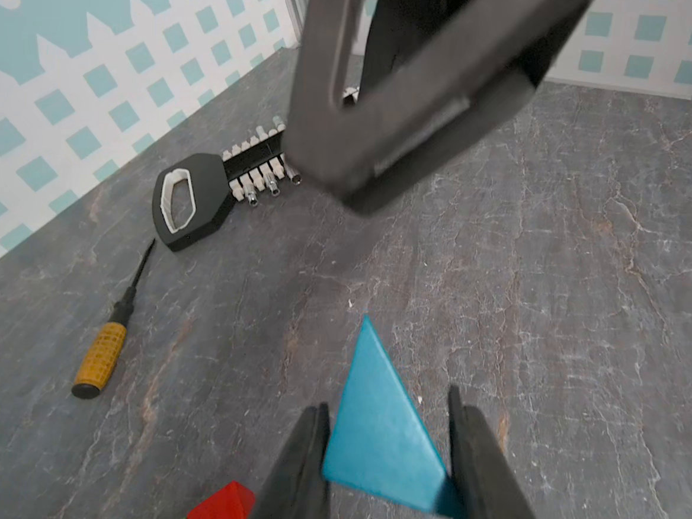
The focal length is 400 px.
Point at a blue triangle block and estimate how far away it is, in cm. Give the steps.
Position in the image: (381, 458)
Edge pixels: (324, 462), (417, 414)
Apparent size = √((417 − 324)² + (462 − 414)²) = 105 px
Physical size ≈ 2.1 cm
Depth = focal length × physical size ÷ apparent size = 400 × 2.1 ÷ 105 = 8.0 cm
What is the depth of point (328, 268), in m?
0.364
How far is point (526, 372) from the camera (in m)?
0.276
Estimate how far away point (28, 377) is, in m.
0.332
